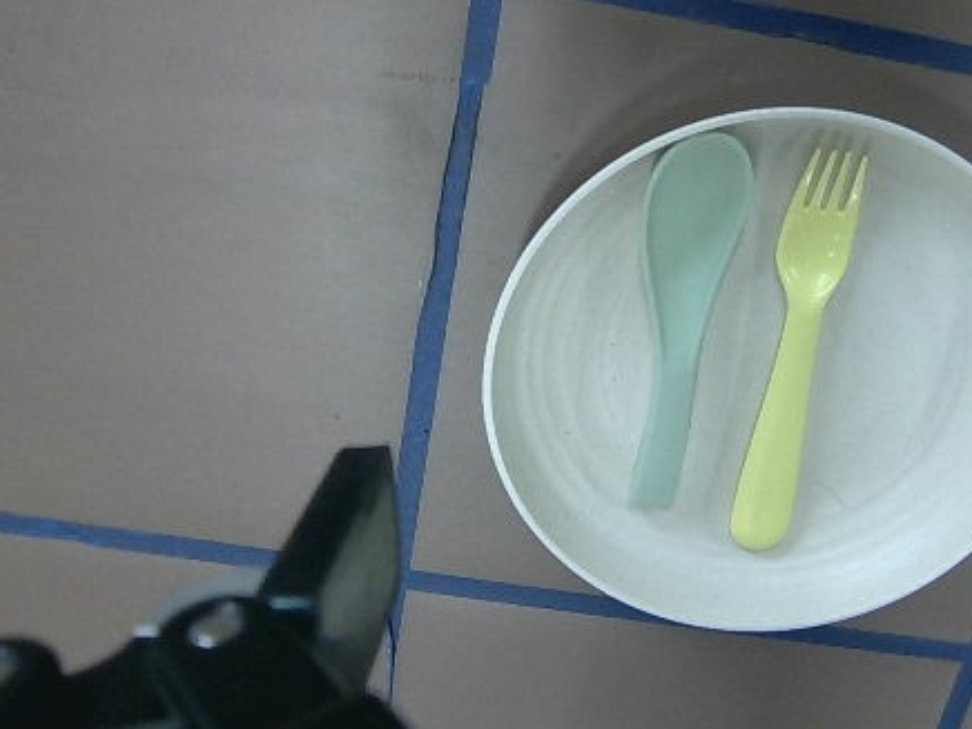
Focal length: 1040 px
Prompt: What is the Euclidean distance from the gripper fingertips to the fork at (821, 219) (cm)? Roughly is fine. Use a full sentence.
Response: The separation between the fingertips and the fork at (821, 219) measures 20 cm.

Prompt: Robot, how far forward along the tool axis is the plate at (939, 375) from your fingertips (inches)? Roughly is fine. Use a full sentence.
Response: Ignoring sideways offset, the plate at (939, 375) is ahead of the fingertips along the gripper's axis by 9 in.

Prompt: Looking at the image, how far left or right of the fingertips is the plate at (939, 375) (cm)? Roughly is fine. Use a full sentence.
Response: The lateral move that lines the hand up with the plate at (939, 375) is 10 cm right.

